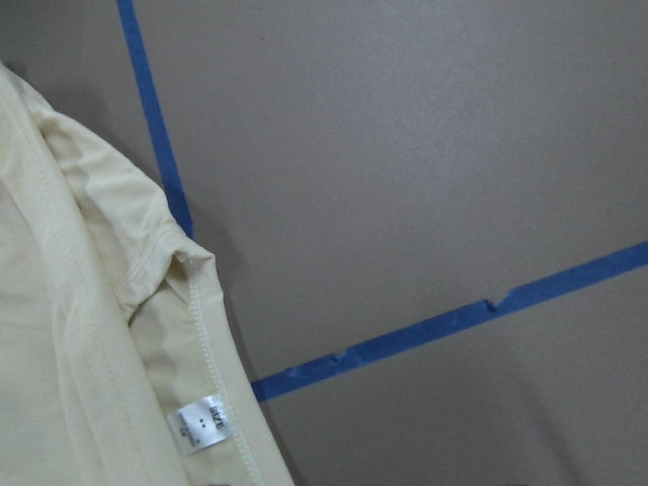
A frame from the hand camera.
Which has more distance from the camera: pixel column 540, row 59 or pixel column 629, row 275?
pixel column 540, row 59
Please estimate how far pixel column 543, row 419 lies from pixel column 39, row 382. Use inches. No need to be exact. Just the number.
10
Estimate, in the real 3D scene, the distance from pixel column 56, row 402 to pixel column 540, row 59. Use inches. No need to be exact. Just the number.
12
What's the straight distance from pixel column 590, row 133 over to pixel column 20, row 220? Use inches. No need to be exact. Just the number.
12
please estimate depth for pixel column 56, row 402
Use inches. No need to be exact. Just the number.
9
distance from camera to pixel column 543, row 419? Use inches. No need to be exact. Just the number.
8
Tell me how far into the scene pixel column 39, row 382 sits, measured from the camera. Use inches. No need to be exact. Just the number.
10
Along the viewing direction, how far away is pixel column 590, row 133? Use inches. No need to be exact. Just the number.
9
